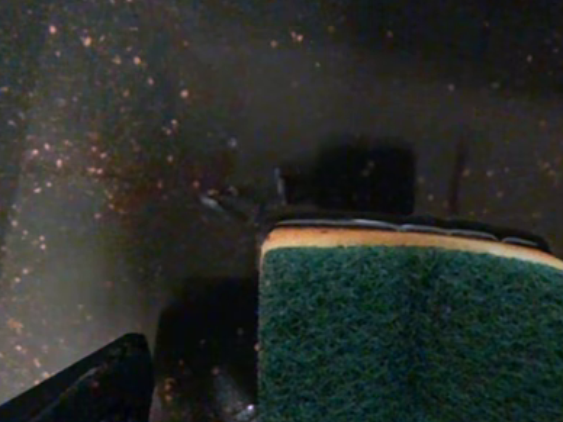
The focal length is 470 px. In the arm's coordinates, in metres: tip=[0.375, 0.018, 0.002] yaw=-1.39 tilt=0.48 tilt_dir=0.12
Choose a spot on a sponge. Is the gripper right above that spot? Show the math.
Sponge: at (420, 340)
Spot straight below the gripper: (345, 362)
Offset right in the image: about 0.011 m
Offset up in the image: about 0.010 m
Image right, in the arm's axes = (cos(yaw), sin(yaw)) = (cos(-1.39), sin(-1.39)) = (0.180, -0.984)
Image up, in the arm's axes = (-sin(yaw), cos(yaw)) = (0.984, 0.180)
Move = offset right * image right + offset up * image up = 0.011 * (0.180, -0.984) + 0.010 * (0.984, 0.180) = (0.012, -0.009) m
New position = tip + move = (0.375, 0.018) + (0.012, -0.009) = (0.387, 0.009) m
Distance to move = sqrt(0.012^2 + (-0.009)^2) = 0.015 m
Lined up (within 0.02 m)? 0.015 < 0.02, so yes
